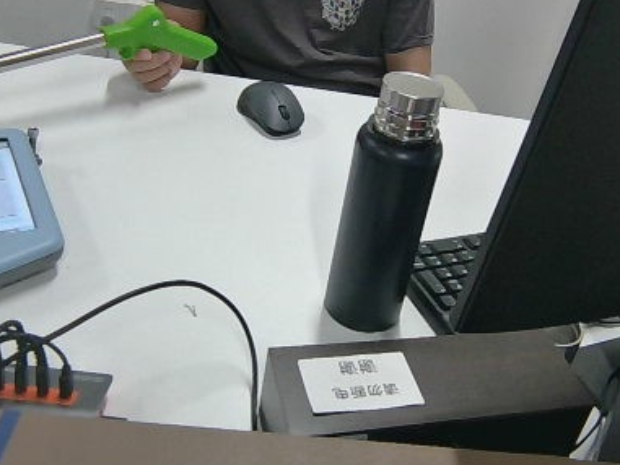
Prompt: What's the depth of the black bottle at pixel (384, 204) in this frame, in cm? Format: JSON
Response: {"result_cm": 58.8}

Prompt: What distance is pixel (241, 311) from the camera at, in cm? Format: JSON
Response: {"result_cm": 65.9}

Prompt: Of pixel (451, 234) and pixel (419, 350), which one is farther from the camera? Format: JSON
Response: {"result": "pixel (451, 234)"}

Prompt: What is the distance between the camera and pixel (85, 86), in cm? Format: JSON
Response: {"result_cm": 94.1}

Prompt: Distance from the black bottle at pixel (384, 204) to pixel (85, 86), in cm? Format: JSON
Response: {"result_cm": 51.3}

Prompt: In terms of distance from the camera, by what margin does pixel (181, 99) exceed pixel (158, 459), in cm? Format: JSON
Response: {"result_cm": 55.2}

Prompt: Using depth, how far is pixel (158, 459) from pixel (181, 99), in cm? Format: JSON
Response: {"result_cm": 62.8}

